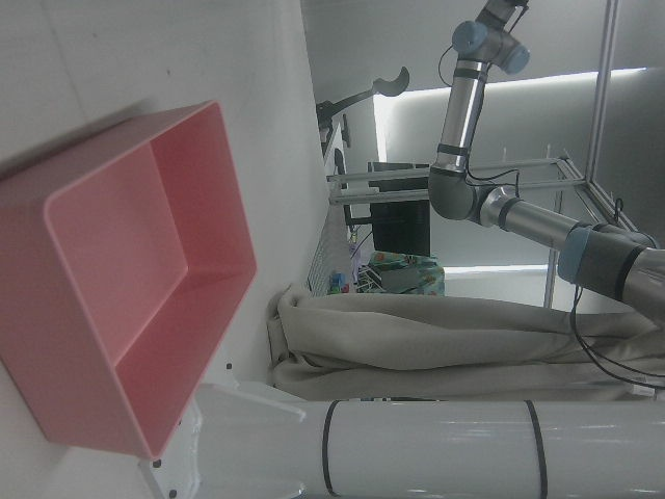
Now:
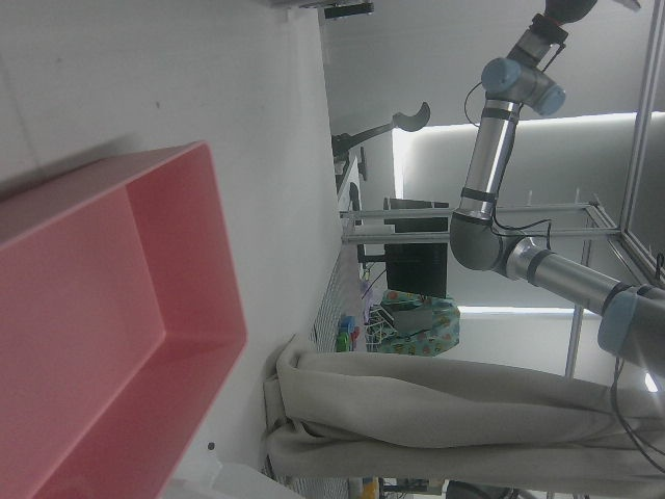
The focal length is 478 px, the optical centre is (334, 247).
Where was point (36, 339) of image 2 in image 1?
[97, 261]
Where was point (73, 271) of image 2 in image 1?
[118, 210]
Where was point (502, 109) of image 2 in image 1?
[472, 69]
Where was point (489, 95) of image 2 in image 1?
[460, 56]
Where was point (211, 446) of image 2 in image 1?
[229, 366]
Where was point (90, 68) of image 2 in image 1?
[117, 41]
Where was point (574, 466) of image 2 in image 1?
[538, 377]
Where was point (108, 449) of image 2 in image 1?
[156, 349]
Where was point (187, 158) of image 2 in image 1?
[202, 115]
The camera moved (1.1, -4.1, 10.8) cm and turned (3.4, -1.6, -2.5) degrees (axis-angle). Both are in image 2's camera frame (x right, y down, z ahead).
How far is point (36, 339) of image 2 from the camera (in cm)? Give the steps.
Same point in image 1: (97, 261)
Lens distortion: small
Corrected for the turn = (97, 261) rotated by (-3.4, 1.6, 2.5) degrees = (112, 279)
Shift in x = 112 − 36 = 76 px
Pixels from centre = 112 − 334 = -222 px
Depth = (focal length × move right − pixels from centre × move ahead) / shift = (478 × 1.1 − (-222) × 10.8) / 76 = (525.8 − (-2397.6)) / 76 = 2923.4 / 76 = 38.5 cm
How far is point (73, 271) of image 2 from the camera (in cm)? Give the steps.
Same point in image 1: (118, 210)
Lens distortion: small
Corrected for the turn = (118, 210) rotated by (-3.4, 1.6, 2.5) degrees = (136, 230)
Shift in x = 136 − 73 = 63 px
Pixels from centre = 136 − 334 = -198 px
Depth = (focal length × move right − pixels from centre × move ahead) / shift = (478 × 1.1 − (-198) × 10.8) / 63 = (525.8 − (-2138.4)) / 63 = 2664.2 / 63 = 42.3 cm
